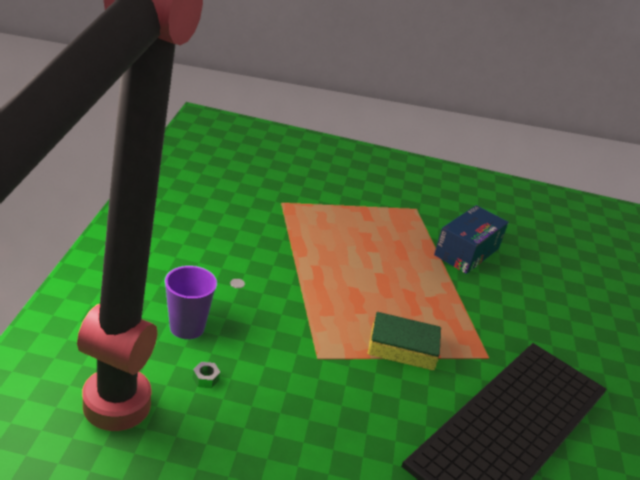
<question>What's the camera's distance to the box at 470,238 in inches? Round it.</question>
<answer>53 inches.</answer>
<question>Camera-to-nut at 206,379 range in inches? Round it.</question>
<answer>40 inches.</answer>
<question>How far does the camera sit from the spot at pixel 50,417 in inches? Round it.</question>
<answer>38 inches.</answer>
